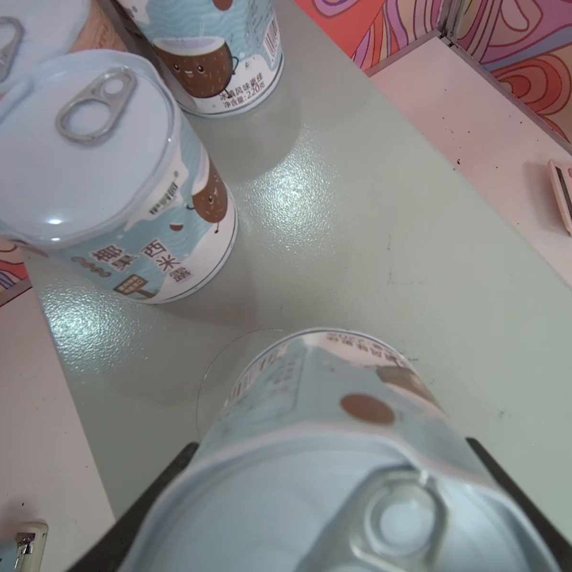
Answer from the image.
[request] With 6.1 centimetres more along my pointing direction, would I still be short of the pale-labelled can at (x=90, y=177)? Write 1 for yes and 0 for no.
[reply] 0
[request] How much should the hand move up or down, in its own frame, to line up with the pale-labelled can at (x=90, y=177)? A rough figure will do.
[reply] 7 centimetres up
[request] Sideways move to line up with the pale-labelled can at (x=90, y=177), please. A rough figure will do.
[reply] 8 centimetres to the left
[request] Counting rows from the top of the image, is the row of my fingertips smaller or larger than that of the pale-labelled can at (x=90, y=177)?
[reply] larger
